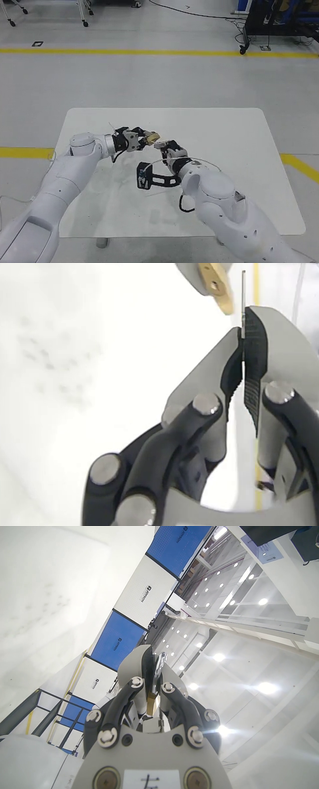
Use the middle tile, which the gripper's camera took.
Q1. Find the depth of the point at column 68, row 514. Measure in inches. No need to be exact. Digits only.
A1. 15

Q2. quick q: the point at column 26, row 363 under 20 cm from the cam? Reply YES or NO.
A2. NO.

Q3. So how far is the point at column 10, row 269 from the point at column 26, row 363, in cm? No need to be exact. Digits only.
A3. 9

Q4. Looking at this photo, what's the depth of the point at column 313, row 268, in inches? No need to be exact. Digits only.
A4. 121

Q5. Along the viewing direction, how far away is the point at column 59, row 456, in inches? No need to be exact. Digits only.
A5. 14

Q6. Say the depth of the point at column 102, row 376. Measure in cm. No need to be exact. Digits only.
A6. 37

